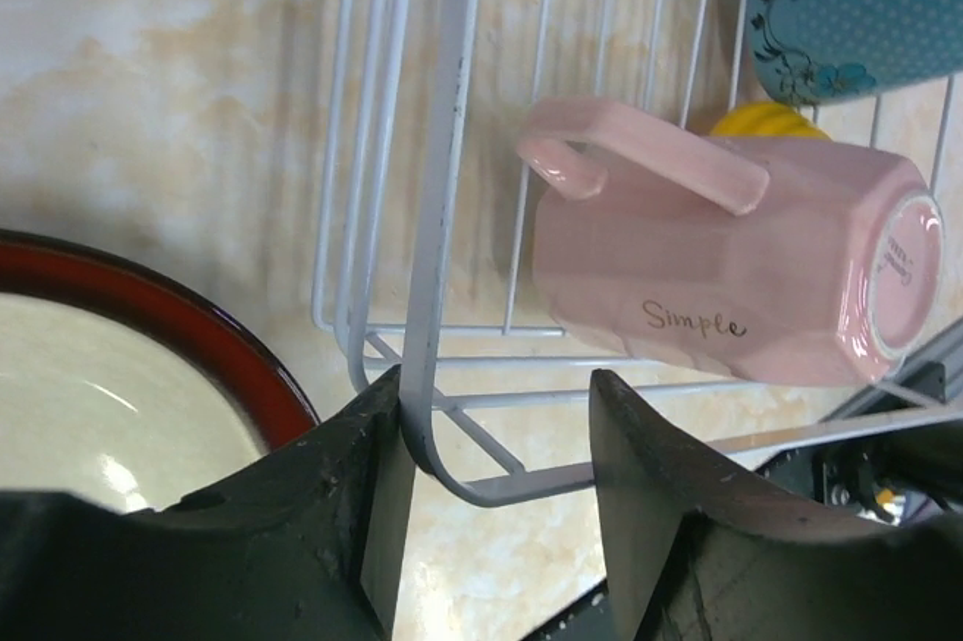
### How wide must the gripper open to fit around the pink cup @ (739, 253)?
(A) 4.5 cm (B) 6.9 cm (C) 2.9 cm (D) 10.6 cm
(B) 6.9 cm

### Let me know the length of the pink cup @ (739, 253).
(A) 19.4 cm (B) 7.7 cm (C) 30.9 cm (D) 12.2 cm
(D) 12.2 cm

### Distance from the pink cup @ (739, 253) to the yellow bowl @ (764, 119)?
(A) 22.8 cm (B) 12.8 cm
(B) 12.8 cm

### Which is closer: the yellow bowl @ (764, 119), the pink cup @ (739, 253)?
(A) the yellow bowl (B) the pink cup
(B) the pink cup

